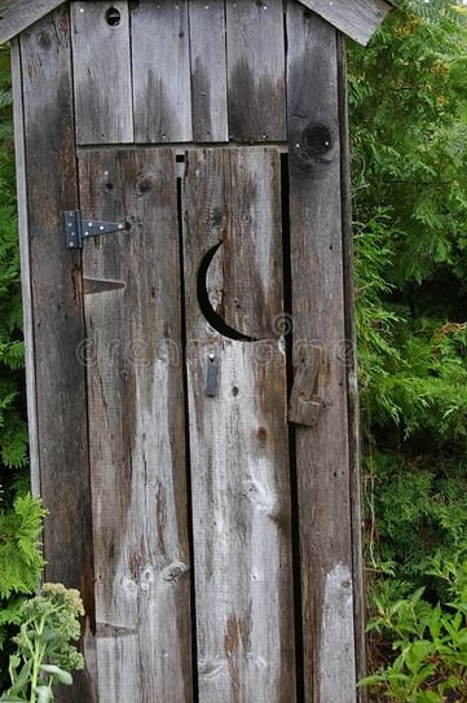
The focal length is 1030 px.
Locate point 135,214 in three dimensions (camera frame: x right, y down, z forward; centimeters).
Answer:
(-30, -42, 318)

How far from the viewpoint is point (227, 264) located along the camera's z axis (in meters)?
3.19

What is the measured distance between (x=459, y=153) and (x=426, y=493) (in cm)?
204

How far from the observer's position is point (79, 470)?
326 cm

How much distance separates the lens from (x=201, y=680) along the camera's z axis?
3.28m

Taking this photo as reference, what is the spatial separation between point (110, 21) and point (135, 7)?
9 cm

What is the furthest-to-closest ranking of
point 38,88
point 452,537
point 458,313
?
1. point 458,313
2. point 452,537
3. point 38,88

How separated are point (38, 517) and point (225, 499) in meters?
0.59

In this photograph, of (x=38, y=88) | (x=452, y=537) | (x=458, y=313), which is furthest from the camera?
(x=458, y=313)

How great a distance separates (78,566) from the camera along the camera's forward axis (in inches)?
129

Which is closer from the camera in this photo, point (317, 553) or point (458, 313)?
point (317, 553)

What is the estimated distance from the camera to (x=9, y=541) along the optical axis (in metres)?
3.21

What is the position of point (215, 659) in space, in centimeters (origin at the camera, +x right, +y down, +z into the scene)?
(-6, 98, 328)

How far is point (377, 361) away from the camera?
4.22m

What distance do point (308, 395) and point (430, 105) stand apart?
2057mm

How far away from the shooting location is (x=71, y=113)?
3168 millimetres

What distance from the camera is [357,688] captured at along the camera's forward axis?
332cm

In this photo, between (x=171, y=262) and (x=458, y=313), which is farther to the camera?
(x=458, y=313)

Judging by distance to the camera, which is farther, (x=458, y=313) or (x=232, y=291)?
(x=458, y=313)

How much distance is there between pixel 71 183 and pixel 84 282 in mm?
310

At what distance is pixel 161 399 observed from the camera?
3.23 meters

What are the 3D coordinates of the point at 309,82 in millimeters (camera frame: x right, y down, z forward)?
(235, -827, 3163)

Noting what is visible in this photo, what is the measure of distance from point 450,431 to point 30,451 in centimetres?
181
